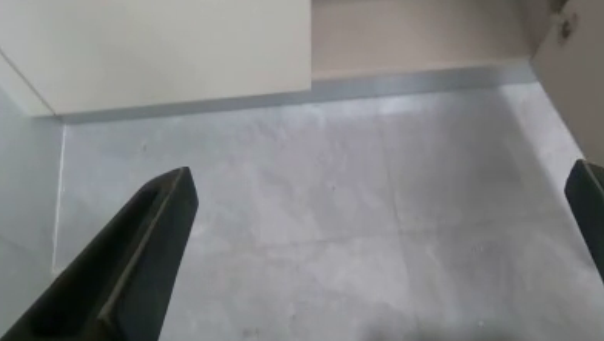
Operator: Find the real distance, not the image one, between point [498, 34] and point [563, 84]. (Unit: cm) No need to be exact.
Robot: Straight line: 14 centimetres.
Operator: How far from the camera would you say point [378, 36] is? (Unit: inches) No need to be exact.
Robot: It's 32 inches away.
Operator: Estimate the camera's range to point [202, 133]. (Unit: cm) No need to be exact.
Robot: 89 centimetres, roughly.
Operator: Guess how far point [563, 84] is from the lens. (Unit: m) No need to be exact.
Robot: I'd estimate 0.73 metres.
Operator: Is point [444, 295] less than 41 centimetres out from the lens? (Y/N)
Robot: N
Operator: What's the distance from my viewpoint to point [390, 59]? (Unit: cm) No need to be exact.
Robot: The depth is 80 centimetres.
